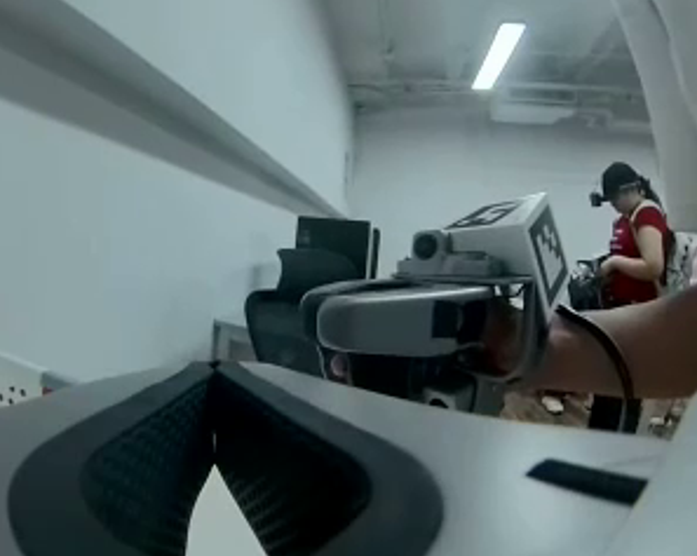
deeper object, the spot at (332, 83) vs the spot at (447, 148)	the spot at (447, 148)
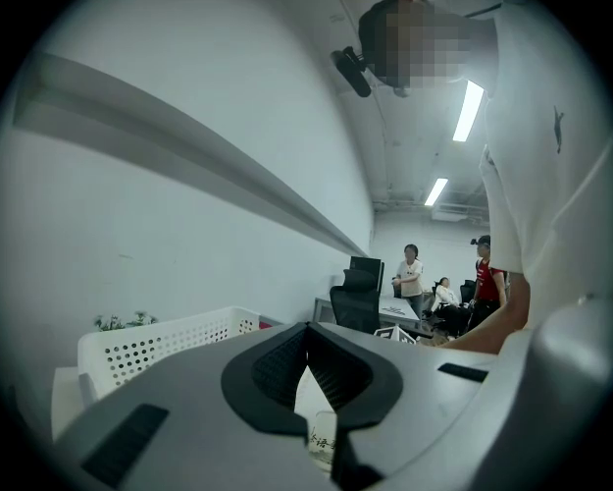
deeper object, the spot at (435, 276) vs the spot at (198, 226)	the spot at (435, 276)
